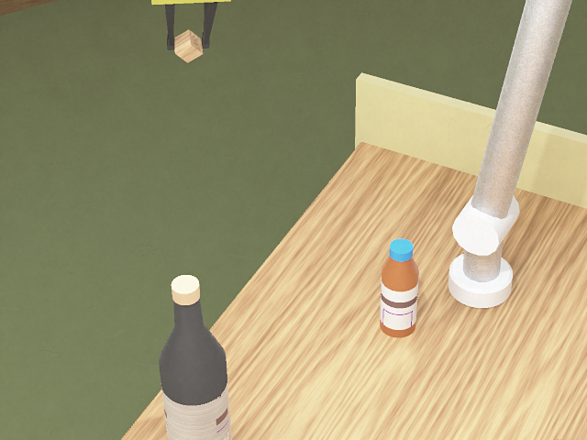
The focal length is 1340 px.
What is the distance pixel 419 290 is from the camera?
1.866 metres

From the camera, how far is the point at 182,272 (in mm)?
3067

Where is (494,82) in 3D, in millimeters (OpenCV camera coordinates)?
(543, -373, 3629)

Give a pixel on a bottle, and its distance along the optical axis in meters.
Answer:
(399, 291), 1.740 meters

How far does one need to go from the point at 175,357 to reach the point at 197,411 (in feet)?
0.246

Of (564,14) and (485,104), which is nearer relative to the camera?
(564,14)

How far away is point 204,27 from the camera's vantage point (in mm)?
1842

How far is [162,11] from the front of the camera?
393.5 cm

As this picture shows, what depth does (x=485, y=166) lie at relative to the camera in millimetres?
1706

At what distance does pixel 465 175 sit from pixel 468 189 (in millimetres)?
34

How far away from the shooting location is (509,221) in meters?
1.770

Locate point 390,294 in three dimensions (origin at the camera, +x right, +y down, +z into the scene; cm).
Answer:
(12.6, 9.7, 175.0)

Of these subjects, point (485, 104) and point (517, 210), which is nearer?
point (517, 210)

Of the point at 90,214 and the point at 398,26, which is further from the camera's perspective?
the point at 398,26

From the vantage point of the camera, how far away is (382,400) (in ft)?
5.616

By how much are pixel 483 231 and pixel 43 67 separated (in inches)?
87.66

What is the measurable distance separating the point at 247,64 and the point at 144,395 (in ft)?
4.059

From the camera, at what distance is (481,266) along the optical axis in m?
1.806
